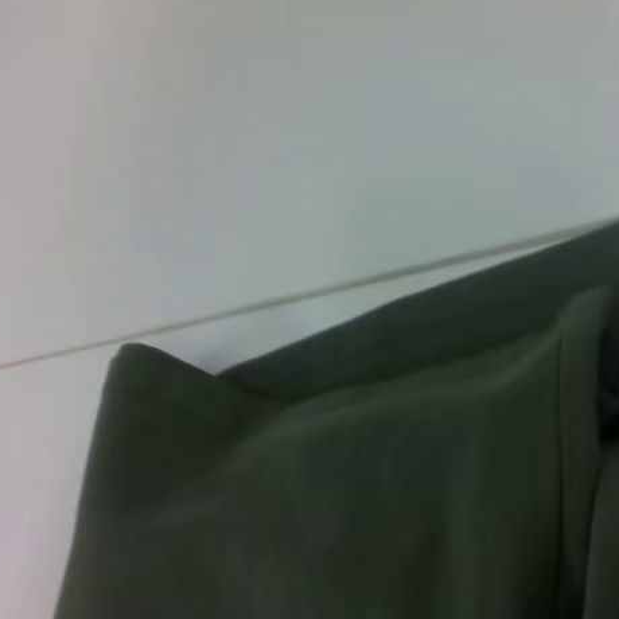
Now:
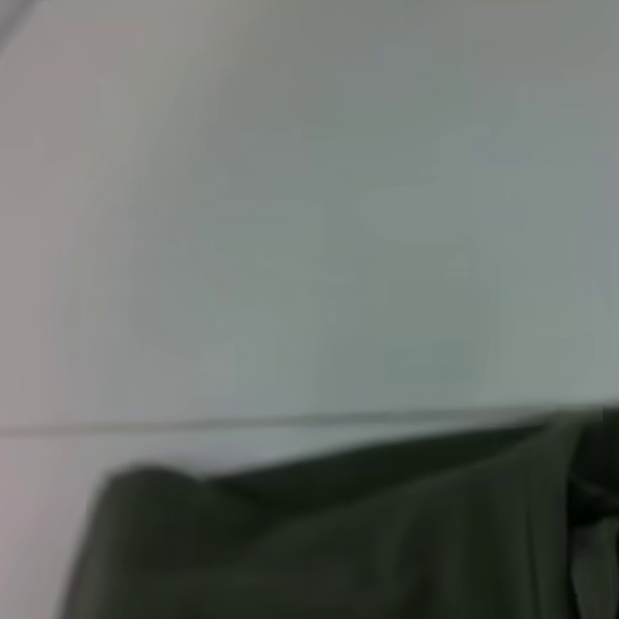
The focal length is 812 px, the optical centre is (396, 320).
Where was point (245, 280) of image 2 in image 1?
[238, 160]
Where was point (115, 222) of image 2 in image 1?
[101, 132]
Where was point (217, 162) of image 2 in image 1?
[195, 50]
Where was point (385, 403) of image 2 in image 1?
[398, 251]
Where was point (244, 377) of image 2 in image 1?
[250, 255]
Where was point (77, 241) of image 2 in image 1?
[67, 158]
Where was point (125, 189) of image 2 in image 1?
[107, 97]
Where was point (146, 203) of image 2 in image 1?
[129, 107]
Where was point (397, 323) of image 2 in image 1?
[401, 170]
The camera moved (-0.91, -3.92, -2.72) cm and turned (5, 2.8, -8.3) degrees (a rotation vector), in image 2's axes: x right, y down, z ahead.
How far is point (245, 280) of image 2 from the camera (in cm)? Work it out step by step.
Match in image 1: (238, 160)
Lens distortion: small
Without the rotation = (238, 160) rotated by (-5, -2.8, 8.3) degrees = (219, 207)
Shift in y = 207 - 280 = -73 px
Pixels from centre = 207 - 320 = -113 px
Depth = (focal length * move down - pixels from centre * move ahead) / shift = (812 * (-3.92) - (-113) * (-2.72)) / (-73) = (-3183.04 - 307.36) / (-73) = -3490.4 / (-73) = 47.8 cm
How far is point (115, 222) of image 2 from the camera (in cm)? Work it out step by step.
Match in image 1: (101, 132)
Lens distortion: small
Without the rotation = (101, 132) rotated by (-5, -2.8, 8.3) degrees = (87, 159)
Shift in y = 159 - 222 = -63 px
Pixels from centre = 159 - 320 = -161 px
Depth = (focal length * move down - pixels from centre * move ahead) / shift = (812 * (-3.92) - (-161) * (-2.72)) / (-63) = (-3183.04 - 437.92) / (-63) = -3620.96 / (-63) = 57.5 cm
